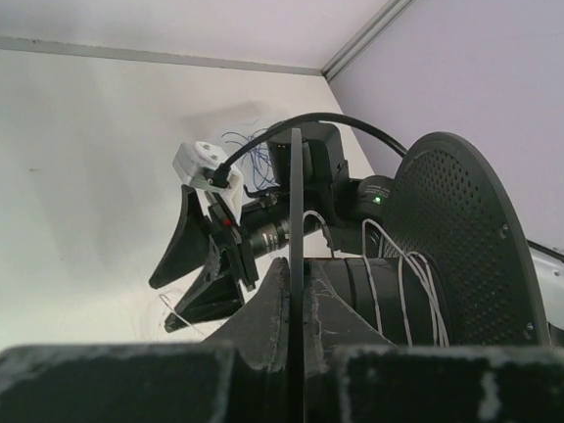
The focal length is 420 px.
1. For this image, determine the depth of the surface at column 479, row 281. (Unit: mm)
About 142 mm
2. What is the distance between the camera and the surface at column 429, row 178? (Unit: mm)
About 190 mm
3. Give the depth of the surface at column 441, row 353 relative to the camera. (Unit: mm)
About 33 mm
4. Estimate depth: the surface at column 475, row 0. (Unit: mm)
About 777 mm
